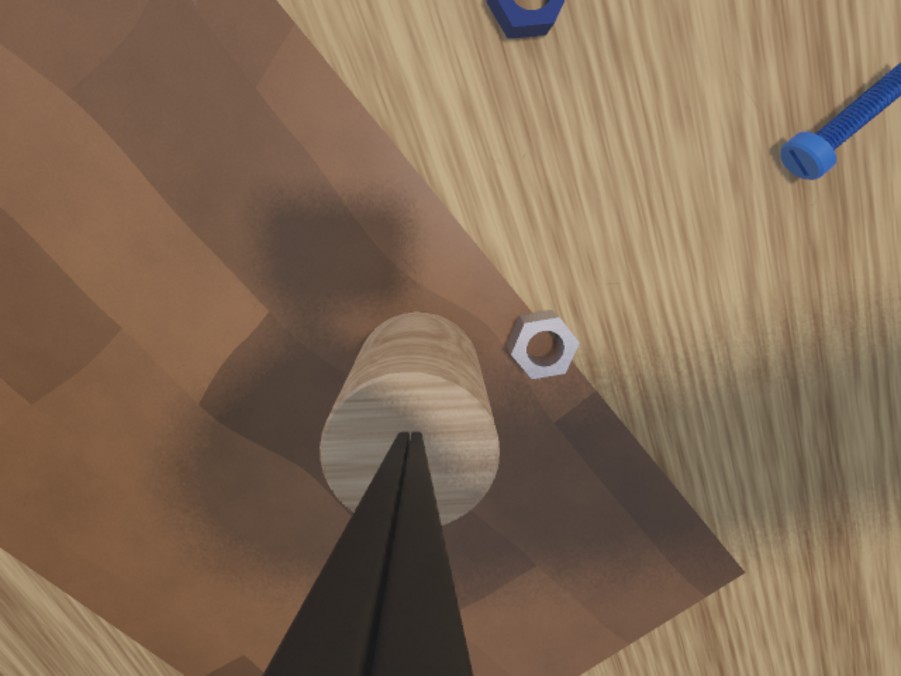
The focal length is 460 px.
Query: I need the approach-axis distance from the fingertips to the nut seen at (553, 357). Reply in plain English.
Result: Around 7.3 centimeters forward.
Query: How far sideways, vertically and forward or back is the cylinder seen at (410, 397) from the tool tip? Reply in plain English.
Result: 0.0 centimeters left, 1.1 centimeters up and 0.5 centimeters forward to reach the cylinder seen at (410, 397).
Query: Shift needed to aim at the bolt seen at (820, 147), excluding any forward motion? Reply in plain English.
Result: Correction is 15.2 centimeters right and 8.5 centimeters up.
Query: Figure out the three-component gripper-frame offset to pixel (424, 199). Reply in plain English.
Result: To get to pixel (424, 199): 0.2 centimeters right, 6.6 centimeters up and 7.9 centimeters forward.
